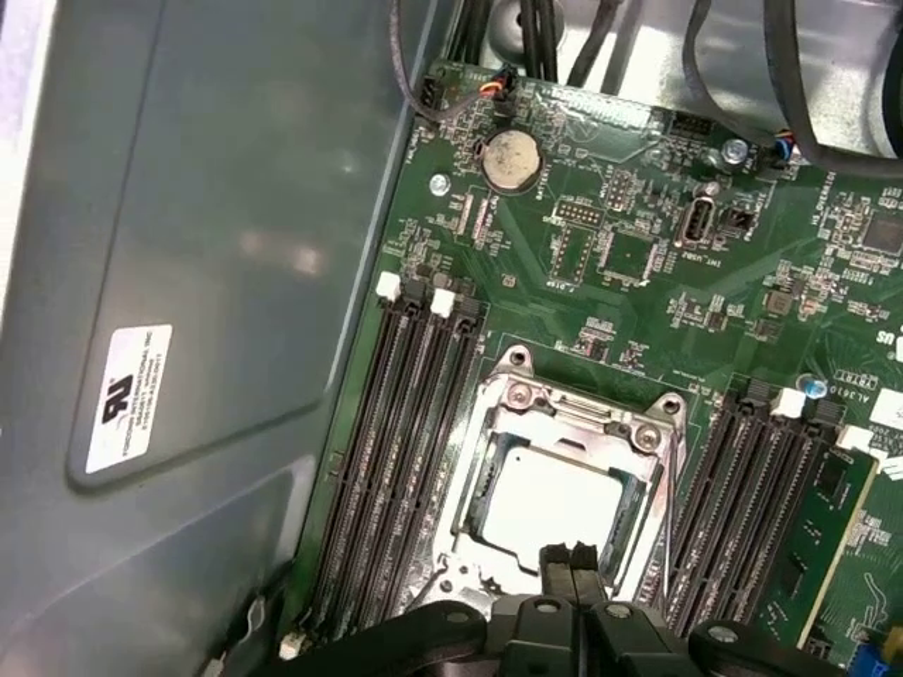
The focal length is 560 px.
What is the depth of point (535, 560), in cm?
19.9
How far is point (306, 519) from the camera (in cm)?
22.8
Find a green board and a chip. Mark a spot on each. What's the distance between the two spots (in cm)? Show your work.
Green board: pixel (628, 313), depth ≈ 19.4 cm
Chip: pixel (882, 236), depth ≈ 17.5 cm
Difference across the image ≈ 7.9 cm
Depth difference = 19.4 - 17.5 = 1.9 cm
Straight-line distance = sqrt(difference across the image^2 + depth difference^2) = sqrt(7.9^2 + 1.9^2) = 8.1 cm
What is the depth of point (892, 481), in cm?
18.1
